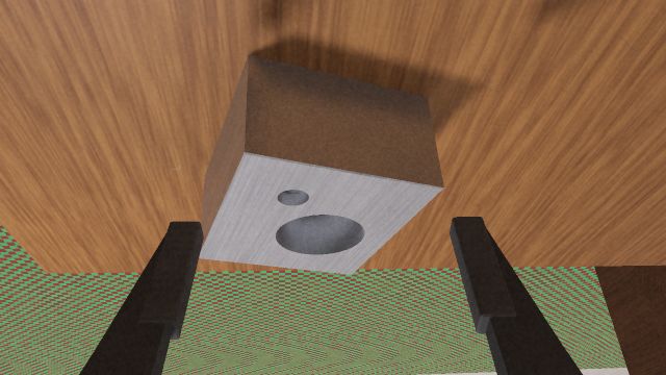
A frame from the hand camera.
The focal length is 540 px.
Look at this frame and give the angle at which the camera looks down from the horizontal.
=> 31 deg
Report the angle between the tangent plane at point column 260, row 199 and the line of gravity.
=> 90 deg
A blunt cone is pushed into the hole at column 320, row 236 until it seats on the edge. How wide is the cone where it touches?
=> 4 cm
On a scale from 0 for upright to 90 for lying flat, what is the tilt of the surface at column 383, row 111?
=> 0 deg
